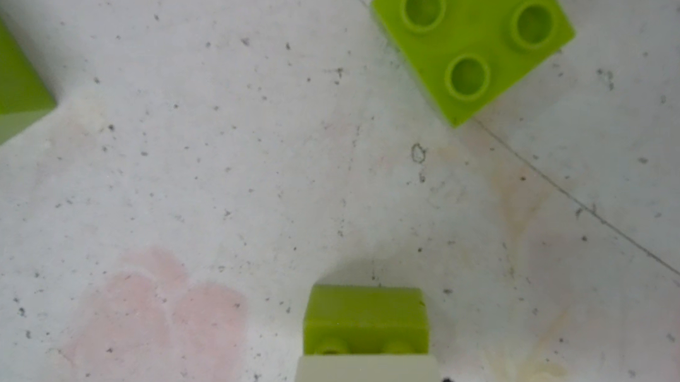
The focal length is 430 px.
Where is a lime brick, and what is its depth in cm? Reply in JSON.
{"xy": [357, 319], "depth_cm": 10.6}
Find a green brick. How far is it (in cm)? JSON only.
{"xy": [470, 14], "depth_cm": 9.0}
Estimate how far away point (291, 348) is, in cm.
12.8
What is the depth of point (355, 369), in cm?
9.0
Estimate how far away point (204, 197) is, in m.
0.119
